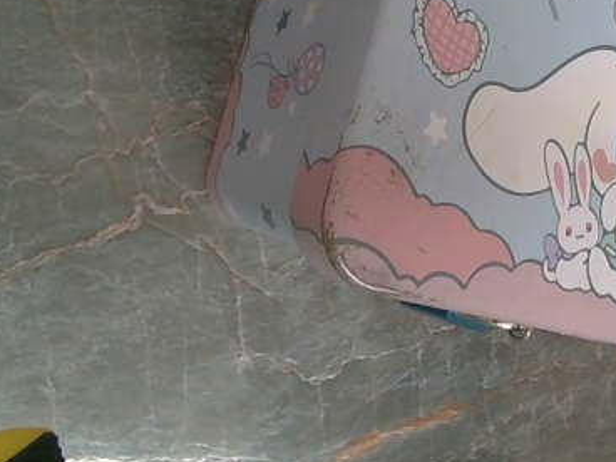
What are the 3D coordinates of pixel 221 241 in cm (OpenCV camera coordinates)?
(-2.3, 0.3, 18.6)

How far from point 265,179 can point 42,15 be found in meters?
0.067

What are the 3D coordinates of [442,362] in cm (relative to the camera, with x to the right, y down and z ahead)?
(4.7, 4.6, 22.8)

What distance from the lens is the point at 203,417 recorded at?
191 mm

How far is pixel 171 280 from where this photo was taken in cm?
18.1

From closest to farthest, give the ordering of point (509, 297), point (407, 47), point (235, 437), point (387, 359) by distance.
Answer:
point (407, 47) < point (509, 297) < point (235, 437) < point (387, 359)

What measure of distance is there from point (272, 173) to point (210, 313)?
6.3 centimetres

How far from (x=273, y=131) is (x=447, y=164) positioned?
4.1 centimetres

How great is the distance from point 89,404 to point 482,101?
125mm

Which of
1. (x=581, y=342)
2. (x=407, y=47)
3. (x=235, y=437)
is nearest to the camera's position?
(x=407, y=47)

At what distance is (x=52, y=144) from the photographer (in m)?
0.164

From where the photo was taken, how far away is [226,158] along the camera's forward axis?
17.0 cm

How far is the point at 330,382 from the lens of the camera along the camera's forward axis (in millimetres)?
208

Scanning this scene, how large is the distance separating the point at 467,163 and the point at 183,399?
0.354 feet

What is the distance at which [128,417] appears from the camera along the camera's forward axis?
0.182m

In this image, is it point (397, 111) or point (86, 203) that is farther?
point (86, 203)

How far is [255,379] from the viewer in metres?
0.197

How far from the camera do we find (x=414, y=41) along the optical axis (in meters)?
0.117

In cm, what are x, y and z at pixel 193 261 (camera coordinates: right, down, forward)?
(-3.1, 0.8, 18.3)

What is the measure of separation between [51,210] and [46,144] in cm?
1.6

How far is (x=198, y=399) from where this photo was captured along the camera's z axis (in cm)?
19.0

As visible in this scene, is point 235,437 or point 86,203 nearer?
point 86,203
